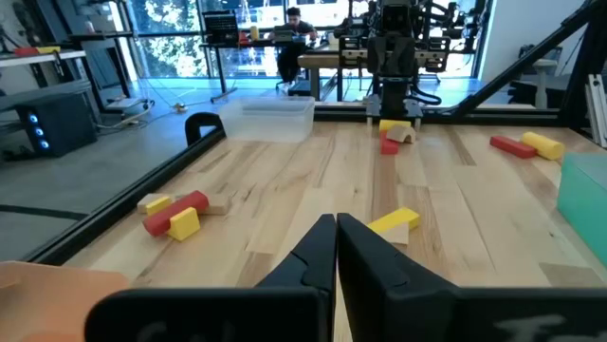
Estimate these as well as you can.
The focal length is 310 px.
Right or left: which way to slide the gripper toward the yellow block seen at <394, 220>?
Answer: right
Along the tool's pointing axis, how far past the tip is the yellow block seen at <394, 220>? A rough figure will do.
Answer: 22 cm
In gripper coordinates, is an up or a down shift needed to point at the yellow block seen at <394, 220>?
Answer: down
